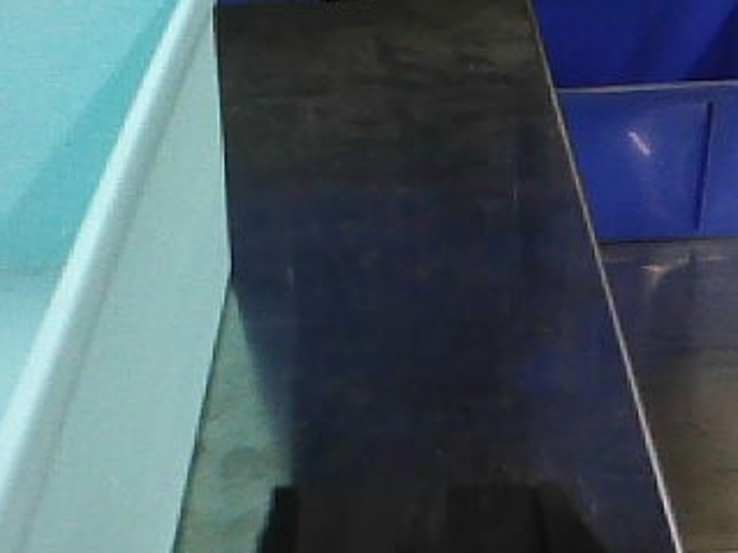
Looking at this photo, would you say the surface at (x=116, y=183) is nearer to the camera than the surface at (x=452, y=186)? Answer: Yes
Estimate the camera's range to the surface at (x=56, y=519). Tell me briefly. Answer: Roughly 17.2 centimetres from the viewpoint.
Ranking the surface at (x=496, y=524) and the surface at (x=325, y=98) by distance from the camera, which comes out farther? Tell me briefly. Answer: It would be the surface at (x=325, y=98).
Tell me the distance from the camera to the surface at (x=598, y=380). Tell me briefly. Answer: About 31.4 centimetres.
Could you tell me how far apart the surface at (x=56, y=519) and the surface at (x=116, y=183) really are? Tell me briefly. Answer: Around 5.9 centimetres, point to point.
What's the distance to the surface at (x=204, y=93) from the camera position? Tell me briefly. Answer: Looks like 30.0 centimetres.
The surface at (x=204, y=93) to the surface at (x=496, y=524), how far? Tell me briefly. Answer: It comes to 21.1 centimetres.
